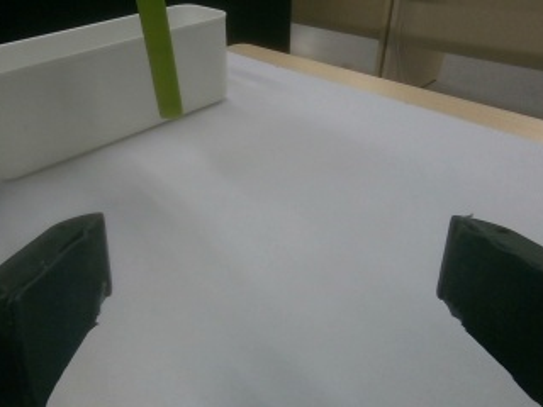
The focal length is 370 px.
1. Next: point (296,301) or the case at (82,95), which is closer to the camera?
Point (296,301)
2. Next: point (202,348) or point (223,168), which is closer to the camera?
Point (202,348)
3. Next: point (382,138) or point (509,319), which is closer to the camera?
Point (509,319)
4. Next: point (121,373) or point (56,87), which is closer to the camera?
Point (121,373)
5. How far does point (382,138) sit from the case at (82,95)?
11.1 inches
